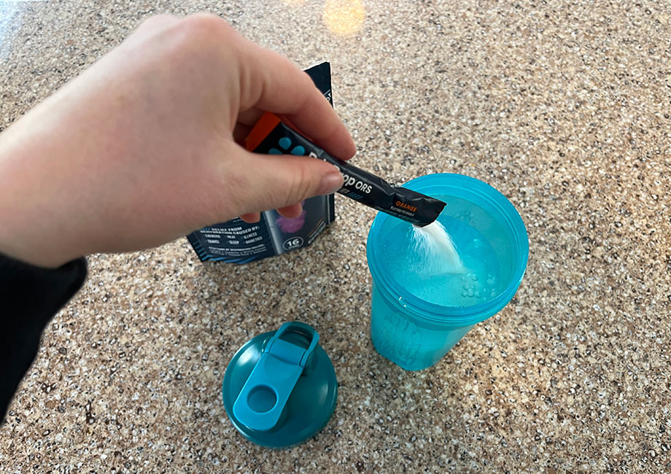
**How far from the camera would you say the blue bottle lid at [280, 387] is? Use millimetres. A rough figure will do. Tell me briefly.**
The depth is 425 millimeters.

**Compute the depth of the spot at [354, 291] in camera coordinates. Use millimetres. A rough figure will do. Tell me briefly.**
The spot at [354, 291] sits about 516 millimeters away.

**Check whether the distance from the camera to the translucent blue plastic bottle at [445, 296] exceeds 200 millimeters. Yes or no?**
yes

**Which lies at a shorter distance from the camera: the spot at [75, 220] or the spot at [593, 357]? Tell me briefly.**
The closer one is the spot at [75, 220].

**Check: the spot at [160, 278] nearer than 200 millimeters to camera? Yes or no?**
no

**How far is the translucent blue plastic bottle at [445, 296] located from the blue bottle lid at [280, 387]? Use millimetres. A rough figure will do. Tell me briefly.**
Roughly 131 millimeters in a straight line.

